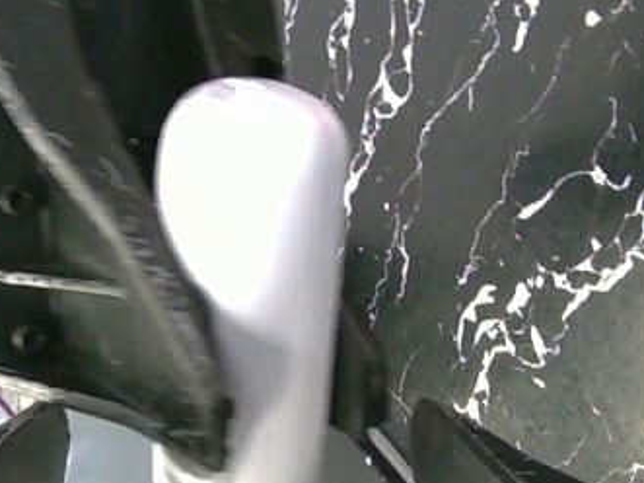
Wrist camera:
The distance from the camera to the spot at [427, 76] is 0.371 m.
Of the spot at [269, 365] and the spot at [596, 287], the one farther from the camera is the spot at [596, 287].
The distance between the lens and the spot at [232, 351] is 0.117 m.
The spot at [271, 113] appears at a camera distance of 0.113 m.
In the real scene, the spot at [232, 351] and the spot at [271, 113] are separated by 0.036 m, point to point.
The distance from the camera to the spot at [465, 400] is 0.355 m.
The actual distance between the spot at [469, 160] and the spot at [465, 400] is close to 0.109 m.
The direct distance between the spot at [596, 287] and the spot at [427, 76] works out to 0.130 m.
